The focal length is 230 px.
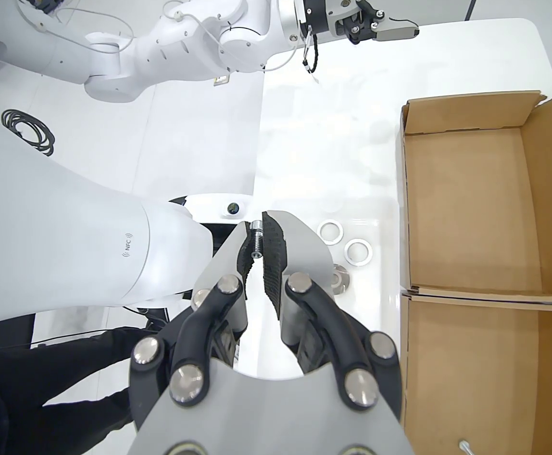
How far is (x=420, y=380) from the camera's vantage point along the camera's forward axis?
1.154 ft

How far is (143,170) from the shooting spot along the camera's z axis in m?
1.529

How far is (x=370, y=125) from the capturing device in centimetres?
45.9

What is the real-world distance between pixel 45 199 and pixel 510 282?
661mm

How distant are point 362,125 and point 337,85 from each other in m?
0.117

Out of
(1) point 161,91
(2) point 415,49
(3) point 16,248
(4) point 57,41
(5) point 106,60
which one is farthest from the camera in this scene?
(1) point 161,91

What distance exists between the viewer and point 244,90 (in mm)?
1370

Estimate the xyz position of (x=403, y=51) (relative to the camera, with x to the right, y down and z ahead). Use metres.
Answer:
(0.267, -0.372, 0.466)

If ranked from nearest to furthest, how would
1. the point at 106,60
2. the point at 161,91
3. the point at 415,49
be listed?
the point at 106,60 → the point at 415,49 → the point at 161,91

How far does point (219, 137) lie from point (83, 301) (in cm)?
119.4

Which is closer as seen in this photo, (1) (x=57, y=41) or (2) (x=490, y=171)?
(1) (x=57, y=41)

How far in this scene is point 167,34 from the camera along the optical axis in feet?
1.110

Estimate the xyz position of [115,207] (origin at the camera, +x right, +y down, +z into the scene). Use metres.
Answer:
(-0.260, -0.031, 0.367)

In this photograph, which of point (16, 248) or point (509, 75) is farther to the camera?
point (509, 75)

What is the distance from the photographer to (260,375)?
0.437 metres

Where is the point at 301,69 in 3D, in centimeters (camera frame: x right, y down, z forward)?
(5.5, -36.9, 53.3)

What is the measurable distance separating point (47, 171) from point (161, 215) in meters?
0.180

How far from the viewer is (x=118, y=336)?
1.011 meters

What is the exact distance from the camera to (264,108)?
542 millimetres

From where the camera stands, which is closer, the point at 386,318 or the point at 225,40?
the point at 225,40

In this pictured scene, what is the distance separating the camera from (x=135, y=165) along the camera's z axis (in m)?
1.564

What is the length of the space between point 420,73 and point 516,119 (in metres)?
0.195

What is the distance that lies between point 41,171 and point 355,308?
0.493 meters
